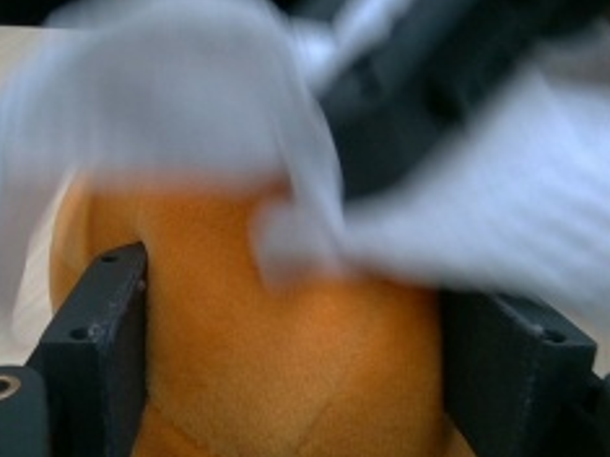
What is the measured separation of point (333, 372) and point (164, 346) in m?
0.03

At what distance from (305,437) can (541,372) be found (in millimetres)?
33

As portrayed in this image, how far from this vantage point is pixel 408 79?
0.09 m

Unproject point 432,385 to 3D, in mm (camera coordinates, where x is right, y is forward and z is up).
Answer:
(20, 92, -25)

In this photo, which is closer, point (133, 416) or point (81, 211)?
point (133, 416)

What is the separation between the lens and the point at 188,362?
8.7 centimetres

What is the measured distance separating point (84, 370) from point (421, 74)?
64 millimetres

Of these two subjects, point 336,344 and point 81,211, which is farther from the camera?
point 81,211

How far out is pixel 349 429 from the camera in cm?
8.4

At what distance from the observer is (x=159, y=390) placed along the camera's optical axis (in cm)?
8.9

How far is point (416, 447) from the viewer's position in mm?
90

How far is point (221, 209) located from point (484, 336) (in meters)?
0.04

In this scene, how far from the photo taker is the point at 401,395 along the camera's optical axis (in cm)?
8.8

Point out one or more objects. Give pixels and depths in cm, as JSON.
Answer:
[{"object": "orange ball", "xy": [286, 390], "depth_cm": 8.3}]

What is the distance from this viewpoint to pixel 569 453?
0.250 feet

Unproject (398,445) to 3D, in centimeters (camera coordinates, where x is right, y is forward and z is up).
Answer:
(1.4, 8.8, -3.3)

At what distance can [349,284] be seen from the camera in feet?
0.30
